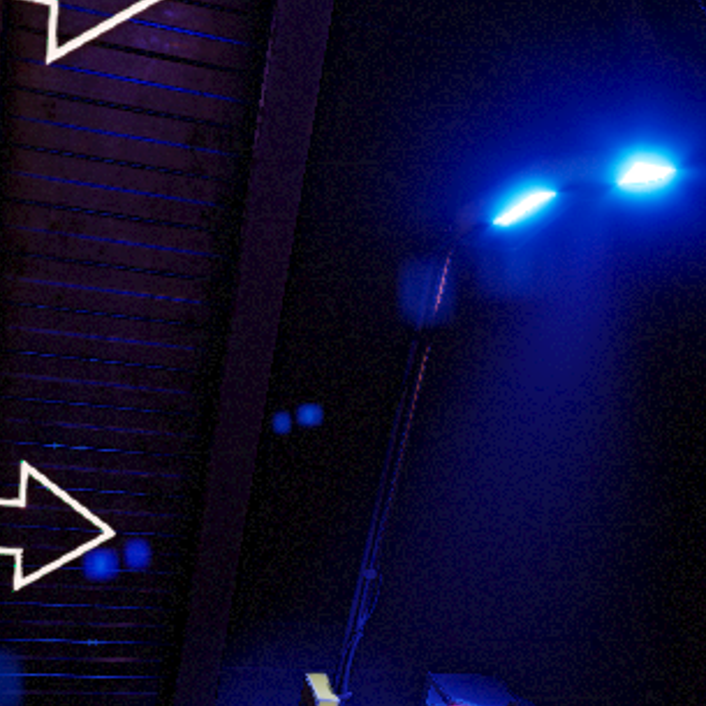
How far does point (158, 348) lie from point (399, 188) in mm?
2291

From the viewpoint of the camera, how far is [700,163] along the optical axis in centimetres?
722

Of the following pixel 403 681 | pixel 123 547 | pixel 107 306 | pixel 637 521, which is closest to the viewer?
pixel 107 306

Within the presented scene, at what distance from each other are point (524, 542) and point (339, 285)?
322 cm

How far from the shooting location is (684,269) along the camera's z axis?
7402 millimetres

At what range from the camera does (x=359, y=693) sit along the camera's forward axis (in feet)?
23.6

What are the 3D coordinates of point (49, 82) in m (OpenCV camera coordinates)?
(-2.08, -1.81, 5.12)

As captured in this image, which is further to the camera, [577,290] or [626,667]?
[626,667]

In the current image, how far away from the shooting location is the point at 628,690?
27.5 feet

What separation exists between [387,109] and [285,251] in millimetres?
1391

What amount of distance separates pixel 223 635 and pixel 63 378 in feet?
8.58

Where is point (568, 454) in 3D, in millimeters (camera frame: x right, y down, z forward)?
(1975, 1025, 7417)

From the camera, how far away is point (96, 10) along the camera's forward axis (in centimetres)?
516

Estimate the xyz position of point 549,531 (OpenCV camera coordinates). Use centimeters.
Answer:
(188, 180, 754)

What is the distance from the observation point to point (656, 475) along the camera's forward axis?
7.82 meters

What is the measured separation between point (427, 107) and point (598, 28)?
1.46 m

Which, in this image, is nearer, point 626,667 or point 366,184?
point 366,184

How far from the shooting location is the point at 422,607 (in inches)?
285

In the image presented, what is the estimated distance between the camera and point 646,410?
760 cm

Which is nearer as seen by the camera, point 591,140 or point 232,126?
point 232,126

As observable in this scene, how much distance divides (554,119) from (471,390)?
87.6 inches

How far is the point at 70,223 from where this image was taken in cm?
531

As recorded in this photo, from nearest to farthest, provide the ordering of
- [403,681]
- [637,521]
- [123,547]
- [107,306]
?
[107,306] < [123,547] < [403,681] < [637,521]
